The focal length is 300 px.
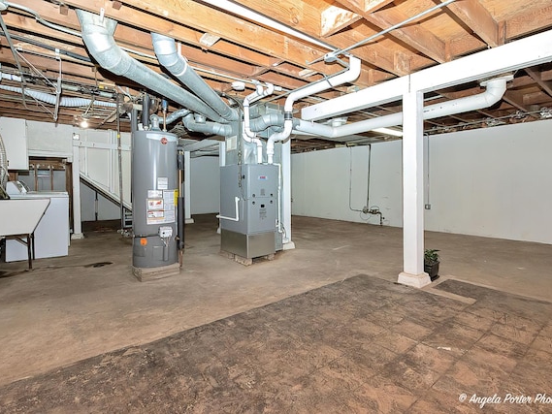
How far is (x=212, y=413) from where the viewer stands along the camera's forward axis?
1.42 meters

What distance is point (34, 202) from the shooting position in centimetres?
381

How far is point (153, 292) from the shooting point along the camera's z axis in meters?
3.16

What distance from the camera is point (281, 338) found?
83.1 inches

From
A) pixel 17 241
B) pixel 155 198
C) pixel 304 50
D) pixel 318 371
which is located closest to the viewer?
pixel 318 371

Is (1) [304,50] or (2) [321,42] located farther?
(1) [304,50]

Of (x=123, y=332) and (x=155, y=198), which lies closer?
(x=123, y=332)

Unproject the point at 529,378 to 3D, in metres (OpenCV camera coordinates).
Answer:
(1.42, 0.96, 1.60)

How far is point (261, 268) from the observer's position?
13.1 ft

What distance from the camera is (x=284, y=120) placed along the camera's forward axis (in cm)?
402

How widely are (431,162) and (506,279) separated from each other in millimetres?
4138

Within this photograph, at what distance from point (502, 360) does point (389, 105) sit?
3.98 metres

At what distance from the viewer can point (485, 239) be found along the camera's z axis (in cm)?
570

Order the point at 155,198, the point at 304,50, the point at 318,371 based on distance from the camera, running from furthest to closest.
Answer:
1. the point at 155,198
2. the point at 304,50
3. the point at 318,371

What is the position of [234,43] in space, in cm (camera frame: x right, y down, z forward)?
(-35, -139, 254)

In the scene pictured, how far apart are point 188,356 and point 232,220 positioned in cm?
264

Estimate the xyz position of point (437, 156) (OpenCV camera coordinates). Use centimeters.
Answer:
(376, -118, 675)

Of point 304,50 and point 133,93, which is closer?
point 304,50

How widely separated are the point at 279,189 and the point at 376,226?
3.88 meters

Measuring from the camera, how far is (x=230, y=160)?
4795mm

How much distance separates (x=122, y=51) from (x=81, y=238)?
5.17 metres

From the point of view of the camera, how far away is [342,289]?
311 cm

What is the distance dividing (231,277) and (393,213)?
5498mm
